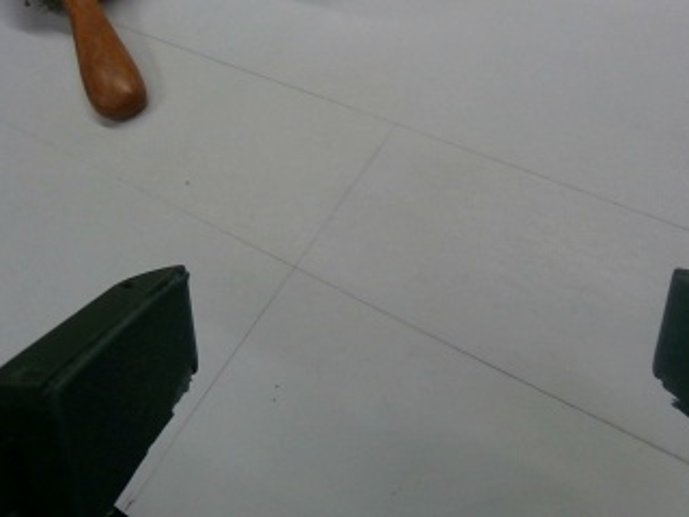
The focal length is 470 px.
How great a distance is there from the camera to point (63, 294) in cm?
21.6

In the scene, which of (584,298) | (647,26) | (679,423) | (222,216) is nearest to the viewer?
(679,423)

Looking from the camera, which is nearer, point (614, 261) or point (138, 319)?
point (138, 319)

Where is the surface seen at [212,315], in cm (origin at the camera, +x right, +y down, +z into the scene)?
(-5.5, 2.4, 20.0)

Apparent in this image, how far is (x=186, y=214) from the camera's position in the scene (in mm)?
228

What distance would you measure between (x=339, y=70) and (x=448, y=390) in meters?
0.183

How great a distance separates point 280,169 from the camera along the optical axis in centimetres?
23.3

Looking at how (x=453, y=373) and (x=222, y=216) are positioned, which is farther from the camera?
(x=222, y=216)

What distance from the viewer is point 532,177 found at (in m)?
0.210

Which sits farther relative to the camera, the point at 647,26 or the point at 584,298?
the point at 647,26

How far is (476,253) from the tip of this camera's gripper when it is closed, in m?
0.094

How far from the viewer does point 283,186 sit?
0.747ft

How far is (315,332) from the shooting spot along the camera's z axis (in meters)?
0.190

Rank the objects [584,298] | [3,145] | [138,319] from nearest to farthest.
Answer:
[138,319], [584,298], [3,145]

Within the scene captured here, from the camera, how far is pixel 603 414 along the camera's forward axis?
0.521ft

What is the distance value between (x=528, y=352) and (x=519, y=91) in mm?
139

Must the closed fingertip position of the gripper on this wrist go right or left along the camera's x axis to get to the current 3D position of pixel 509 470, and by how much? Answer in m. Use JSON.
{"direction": "right", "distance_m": 0.039}

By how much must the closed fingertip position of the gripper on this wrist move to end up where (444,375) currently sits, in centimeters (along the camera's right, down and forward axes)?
(2.0, 3.8, 6.2)

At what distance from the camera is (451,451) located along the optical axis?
0.529 feet

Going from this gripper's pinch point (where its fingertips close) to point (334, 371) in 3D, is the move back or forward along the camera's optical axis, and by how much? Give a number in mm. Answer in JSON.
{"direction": "forward", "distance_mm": 70}

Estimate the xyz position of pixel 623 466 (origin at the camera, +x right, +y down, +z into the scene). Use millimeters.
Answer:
(94, 70, 150)

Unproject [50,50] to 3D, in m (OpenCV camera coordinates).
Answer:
(-0.182, -0.130, 0.305)

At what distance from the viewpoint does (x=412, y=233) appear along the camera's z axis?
20.5 cm

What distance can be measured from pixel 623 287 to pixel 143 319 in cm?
17.7

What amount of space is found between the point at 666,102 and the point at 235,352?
0.775ft

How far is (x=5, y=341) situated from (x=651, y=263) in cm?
27.3

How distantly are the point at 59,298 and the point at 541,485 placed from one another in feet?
0.690
